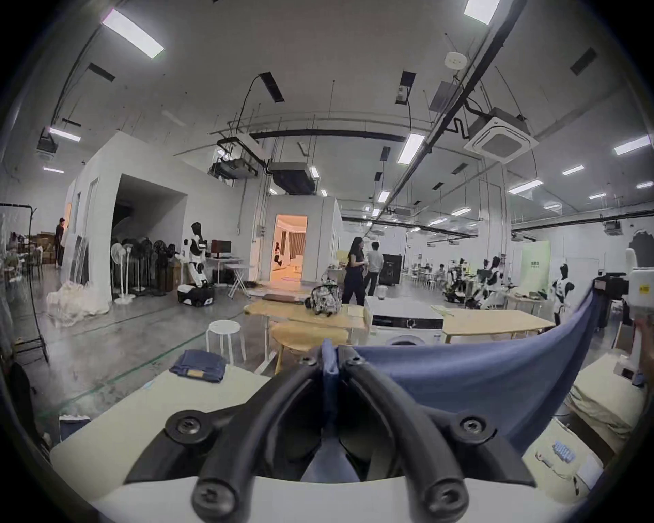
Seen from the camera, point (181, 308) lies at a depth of 280.4 centimeters.
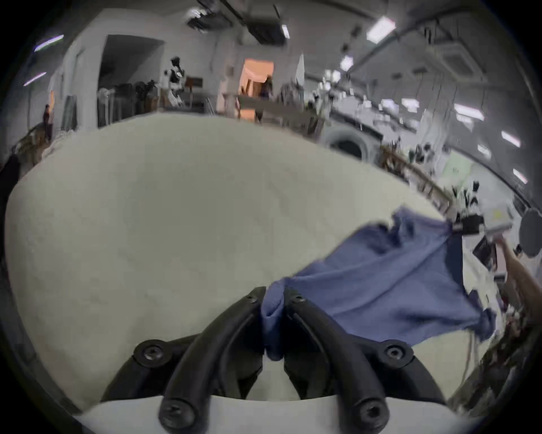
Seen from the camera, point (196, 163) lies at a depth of 29.6 centimeters.
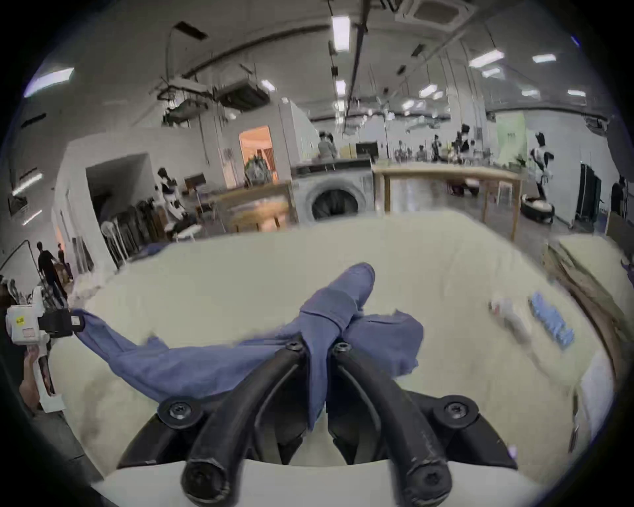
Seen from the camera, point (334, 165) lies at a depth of 121.3 centimeters.
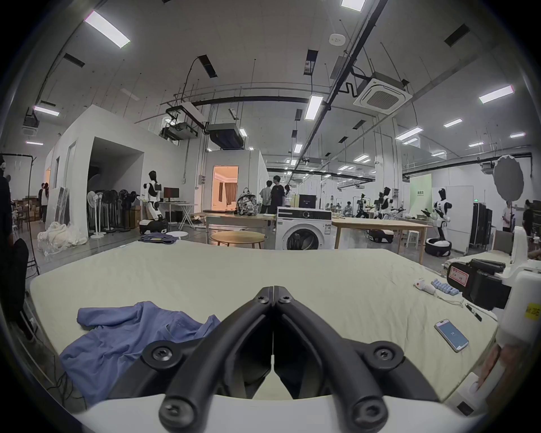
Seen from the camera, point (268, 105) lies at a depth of 594.3 centimeters.
